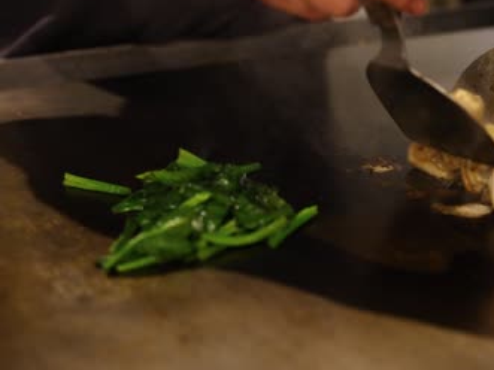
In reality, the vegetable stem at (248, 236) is 0.7 cm wide.
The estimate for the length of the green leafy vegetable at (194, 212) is 17.1 cm.
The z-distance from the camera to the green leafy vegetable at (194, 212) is 84.8 cm.
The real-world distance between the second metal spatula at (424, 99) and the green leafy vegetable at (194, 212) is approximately 17.9 cm.
